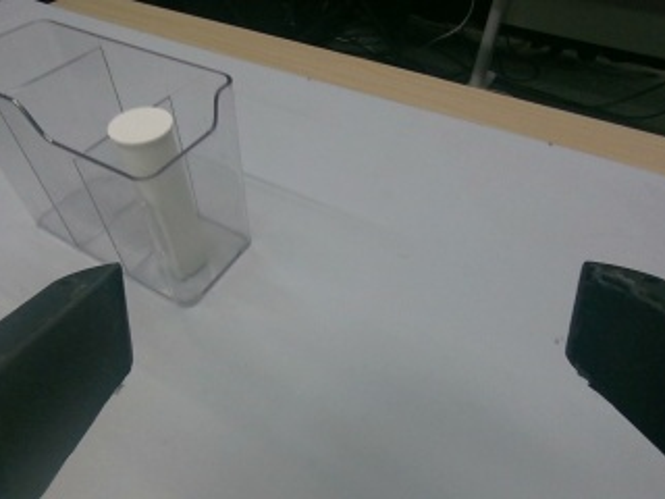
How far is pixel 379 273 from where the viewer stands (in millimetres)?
252

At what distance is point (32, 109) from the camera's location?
204 millimetres

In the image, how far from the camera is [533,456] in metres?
0.19

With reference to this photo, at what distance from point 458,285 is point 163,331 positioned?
15.6 centimetres

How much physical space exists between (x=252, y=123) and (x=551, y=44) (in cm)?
174.9

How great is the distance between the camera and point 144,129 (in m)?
0.18

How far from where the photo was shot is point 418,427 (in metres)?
0.20

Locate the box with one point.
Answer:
[88, 146]

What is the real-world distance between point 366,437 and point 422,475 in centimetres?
2.6

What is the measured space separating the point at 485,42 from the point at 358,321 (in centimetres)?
141.8

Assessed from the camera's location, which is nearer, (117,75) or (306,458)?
(306,458)

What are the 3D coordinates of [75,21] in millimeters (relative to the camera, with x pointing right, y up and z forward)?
(-281, 249, 473)

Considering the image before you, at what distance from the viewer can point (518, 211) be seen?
0.947 ft

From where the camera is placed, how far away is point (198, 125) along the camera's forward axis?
0.22 m

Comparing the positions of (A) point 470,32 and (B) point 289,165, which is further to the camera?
(A) point 470,32

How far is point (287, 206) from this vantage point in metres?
0.28

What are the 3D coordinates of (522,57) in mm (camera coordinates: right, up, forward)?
(708, 720, 1726)
